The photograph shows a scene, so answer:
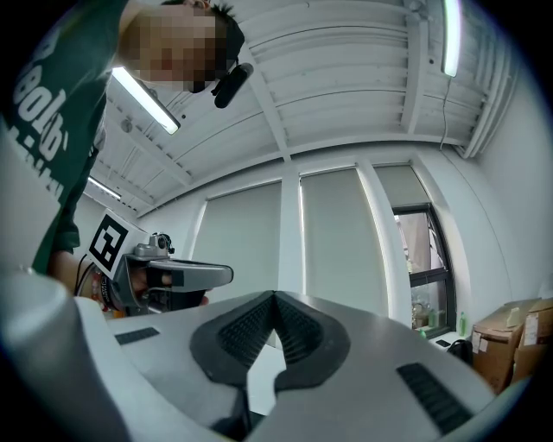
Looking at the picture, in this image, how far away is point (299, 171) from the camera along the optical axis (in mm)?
1689

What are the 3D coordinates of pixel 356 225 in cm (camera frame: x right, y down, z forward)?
(81.0, 4.1, 121.3)

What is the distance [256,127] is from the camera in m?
1.457

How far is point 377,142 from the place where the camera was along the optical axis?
4.426ft

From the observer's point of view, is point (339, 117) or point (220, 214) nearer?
point (339, 117)

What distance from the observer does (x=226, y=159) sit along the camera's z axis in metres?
1.911

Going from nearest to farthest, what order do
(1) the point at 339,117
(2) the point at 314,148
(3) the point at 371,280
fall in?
(3) the point at 371,280, (1) the point at 339,117, (2) the point at 314,148

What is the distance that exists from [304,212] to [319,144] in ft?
2.860

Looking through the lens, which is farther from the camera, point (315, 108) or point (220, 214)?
point (220, 214)

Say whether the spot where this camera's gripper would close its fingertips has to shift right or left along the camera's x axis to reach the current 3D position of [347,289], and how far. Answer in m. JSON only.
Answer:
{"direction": "right", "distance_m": 0.635}

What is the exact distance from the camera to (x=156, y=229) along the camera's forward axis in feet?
8.047

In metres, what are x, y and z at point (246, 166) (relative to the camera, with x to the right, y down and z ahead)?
(-0.432, -0.811, 1.810)

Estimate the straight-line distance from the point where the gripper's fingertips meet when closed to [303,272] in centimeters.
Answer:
118.3

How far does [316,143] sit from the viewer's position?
1.431 m

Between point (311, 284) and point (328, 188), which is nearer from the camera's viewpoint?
point (311, 284)

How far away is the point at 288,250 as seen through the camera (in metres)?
1.195

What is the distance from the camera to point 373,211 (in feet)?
3.825

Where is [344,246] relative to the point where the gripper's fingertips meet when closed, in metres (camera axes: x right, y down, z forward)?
(0.661, 0.185, 1.068)

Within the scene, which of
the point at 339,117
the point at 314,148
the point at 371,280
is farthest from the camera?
the point at 314,148

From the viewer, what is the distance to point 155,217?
2.763 m

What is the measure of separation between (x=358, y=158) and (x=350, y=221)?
2.698ft

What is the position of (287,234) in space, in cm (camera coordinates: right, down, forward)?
(10.7, 12.3, 127.2)

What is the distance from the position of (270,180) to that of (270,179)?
0.032 meters

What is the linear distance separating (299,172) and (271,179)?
409 mm

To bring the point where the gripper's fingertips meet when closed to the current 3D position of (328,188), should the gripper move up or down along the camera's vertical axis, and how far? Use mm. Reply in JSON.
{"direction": "up", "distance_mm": 455}

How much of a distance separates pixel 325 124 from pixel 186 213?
2.614m

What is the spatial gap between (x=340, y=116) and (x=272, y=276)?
1.992 m
